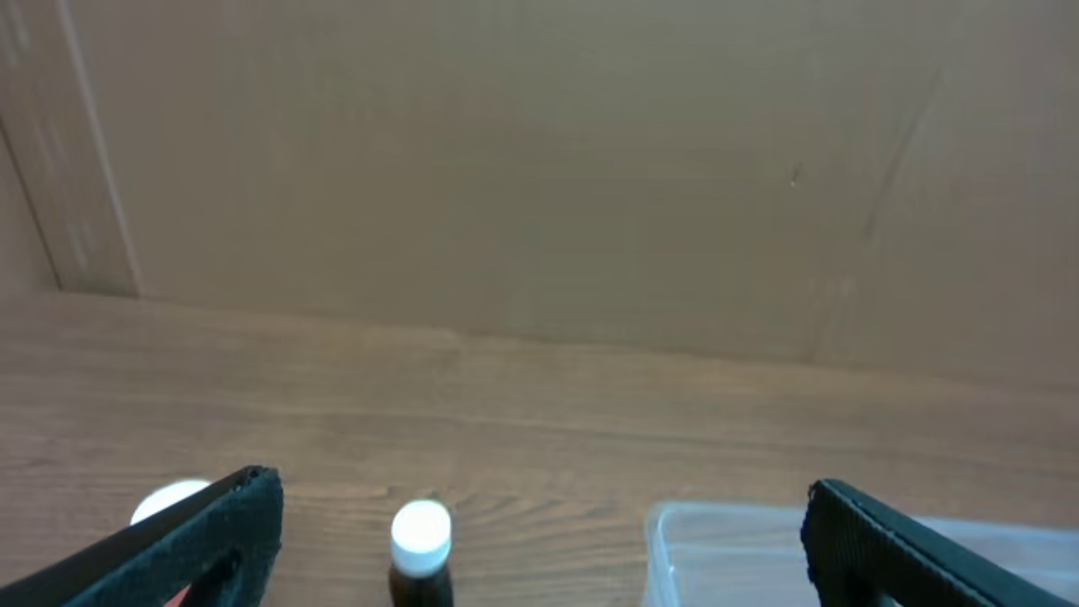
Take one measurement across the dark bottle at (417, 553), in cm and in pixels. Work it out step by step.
Real span ≈ 2.8 cm
Endpoints: (391, 553), (449, 553)
Span in the image = 449 − 391 = 58 px
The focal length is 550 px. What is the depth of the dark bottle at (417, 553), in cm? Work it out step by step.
Depth = focal length × real span / span in the image = 550 × 2.8 / 58 = 26.6 cm
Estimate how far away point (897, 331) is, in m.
0.66
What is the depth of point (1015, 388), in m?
0.69
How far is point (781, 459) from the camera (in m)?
0.52
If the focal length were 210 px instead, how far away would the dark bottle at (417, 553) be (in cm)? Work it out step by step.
Depth = focal length × real span / span in the image = 210 × 2.8 / 58 = 10.1 cm
